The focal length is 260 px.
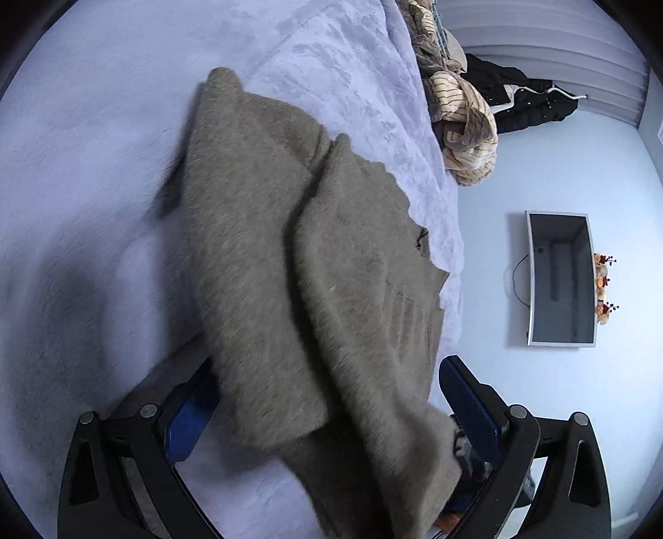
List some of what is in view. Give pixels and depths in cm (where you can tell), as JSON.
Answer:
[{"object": "pale lavender bed cover", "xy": [83, 166]}, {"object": "black jacket", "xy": [526, 99]}, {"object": "fuzzy grey-brown knit garment", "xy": [290, 265], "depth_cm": 11.0}, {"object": "wall-mounted TV", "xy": [561, 277]}]

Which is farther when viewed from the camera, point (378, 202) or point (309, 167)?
point (378, 202)

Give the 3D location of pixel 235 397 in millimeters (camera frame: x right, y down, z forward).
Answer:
(-31, 36, 72)

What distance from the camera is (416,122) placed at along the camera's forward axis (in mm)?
333

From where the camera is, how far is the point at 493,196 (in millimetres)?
1257

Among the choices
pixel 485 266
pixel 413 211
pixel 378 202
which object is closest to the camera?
pixel 378 202

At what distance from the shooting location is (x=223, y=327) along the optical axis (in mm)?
77

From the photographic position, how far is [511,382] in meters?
1.028

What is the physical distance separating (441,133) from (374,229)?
1.507 ft

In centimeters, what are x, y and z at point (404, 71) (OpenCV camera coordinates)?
(10.7, -32.4, 27.9)

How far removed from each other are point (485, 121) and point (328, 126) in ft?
1.539

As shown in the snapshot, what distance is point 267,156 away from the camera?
4.69 inches

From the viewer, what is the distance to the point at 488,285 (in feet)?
3.957

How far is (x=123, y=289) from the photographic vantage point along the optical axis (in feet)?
0.239

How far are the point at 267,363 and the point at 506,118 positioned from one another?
1.905m

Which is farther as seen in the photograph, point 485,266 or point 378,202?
point 485,266

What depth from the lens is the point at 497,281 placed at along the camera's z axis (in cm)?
118.3

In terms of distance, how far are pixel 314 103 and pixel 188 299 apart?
166 millimetres
